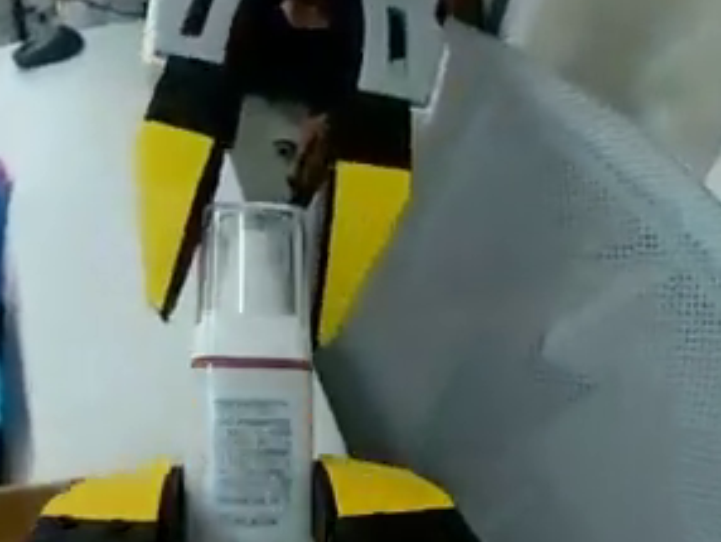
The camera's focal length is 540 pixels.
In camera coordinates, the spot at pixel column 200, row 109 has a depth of 5.1 in.
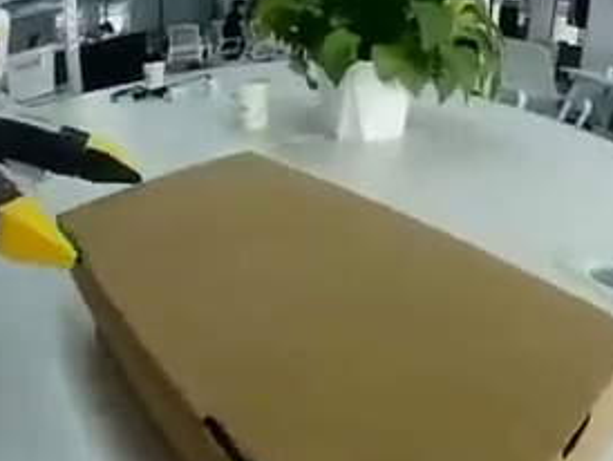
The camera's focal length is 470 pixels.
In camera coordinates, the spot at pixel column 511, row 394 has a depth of 4.8 in.
